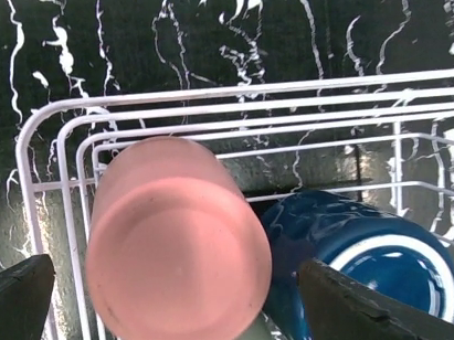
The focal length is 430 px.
1. Which one, the pink cup at pixel <179, 259> or the blue cup at pixel <383, 251>, is not the leftmost of the two?
The blue cup
2. Looking from the camera, should the label 'the blue cup at pixel <383, 251> is on the right of the pink cup at pixel <179, 259>' be rejected?
No
3. To slide the dish rack at pixel <403, 141> to the horizontal centre of the photo, which way should it move, right or left?
Left
